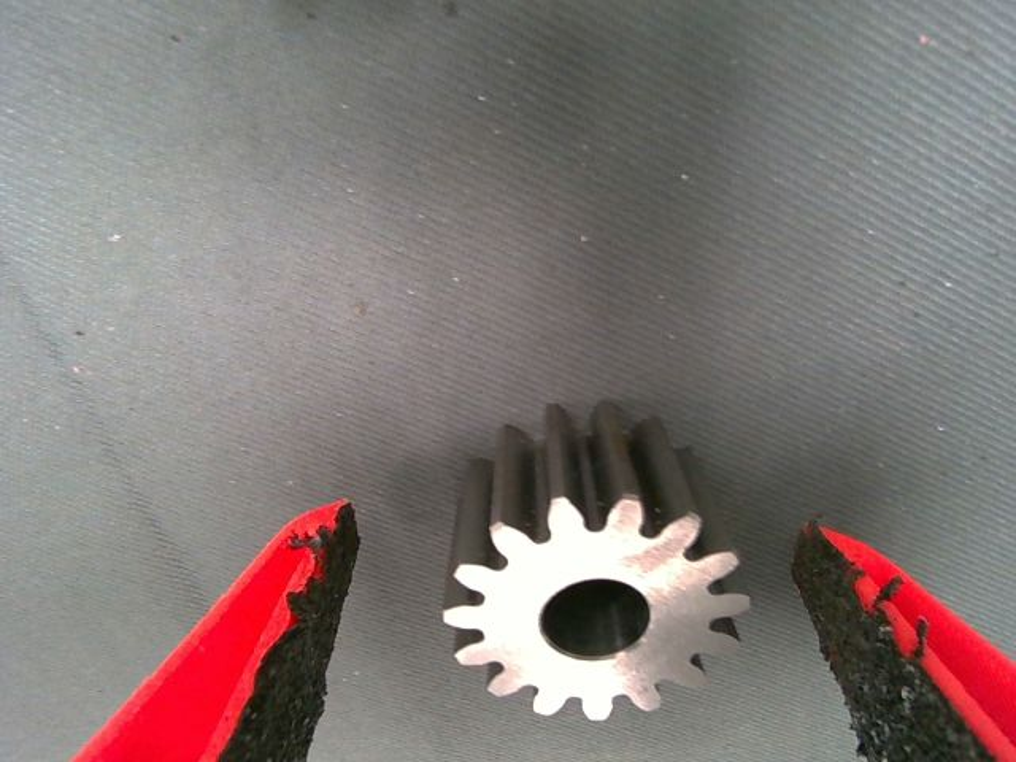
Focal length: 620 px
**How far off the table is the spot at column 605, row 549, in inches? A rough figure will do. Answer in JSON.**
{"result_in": 1}

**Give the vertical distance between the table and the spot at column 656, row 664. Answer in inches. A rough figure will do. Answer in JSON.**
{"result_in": 1}

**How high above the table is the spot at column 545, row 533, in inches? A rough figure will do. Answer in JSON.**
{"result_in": 1}

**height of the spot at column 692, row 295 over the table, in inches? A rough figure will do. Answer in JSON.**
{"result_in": 0}

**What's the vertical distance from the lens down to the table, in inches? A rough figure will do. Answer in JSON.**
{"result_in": 3}

